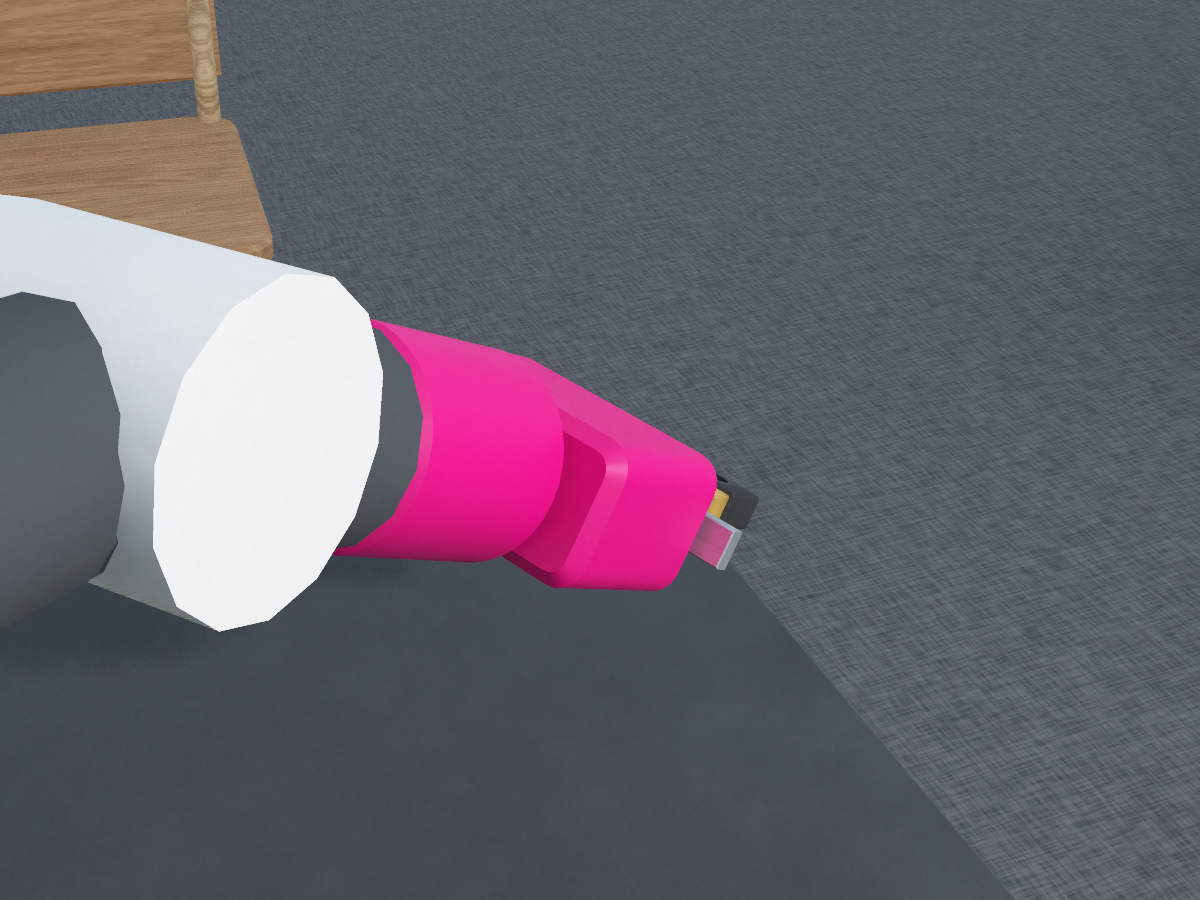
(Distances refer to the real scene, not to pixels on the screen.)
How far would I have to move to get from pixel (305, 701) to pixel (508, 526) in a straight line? approx. 9.9 in
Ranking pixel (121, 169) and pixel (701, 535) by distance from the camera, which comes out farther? pixel (121, 169)
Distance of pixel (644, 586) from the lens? approx. 20.6 in
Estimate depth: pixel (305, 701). approx. 27.4 in
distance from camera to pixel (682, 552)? approx. 20.8 in
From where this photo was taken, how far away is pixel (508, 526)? approx. 18.7 in
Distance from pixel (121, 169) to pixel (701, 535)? approx. 64.9 in
